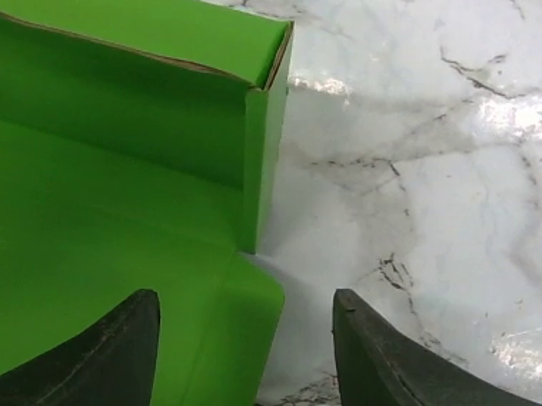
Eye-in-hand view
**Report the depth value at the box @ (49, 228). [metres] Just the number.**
0.185

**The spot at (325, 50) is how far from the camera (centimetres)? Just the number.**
19.6

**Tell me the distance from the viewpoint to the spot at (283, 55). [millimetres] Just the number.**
130

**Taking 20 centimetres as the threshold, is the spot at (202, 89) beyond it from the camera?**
no

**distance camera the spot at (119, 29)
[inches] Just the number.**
5.1

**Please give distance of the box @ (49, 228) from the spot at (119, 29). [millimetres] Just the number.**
84

